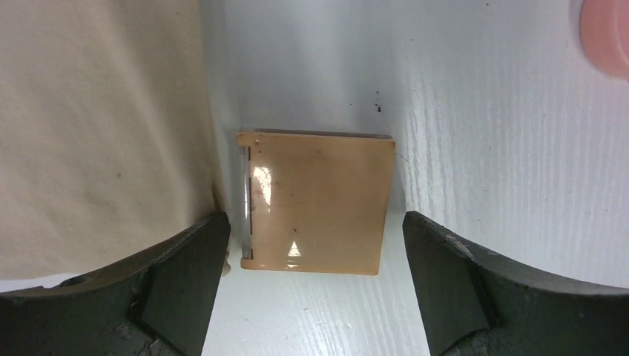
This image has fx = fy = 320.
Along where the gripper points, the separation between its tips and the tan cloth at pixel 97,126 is 0.5 inches.
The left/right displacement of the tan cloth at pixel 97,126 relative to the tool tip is 3.2 inches to the left.
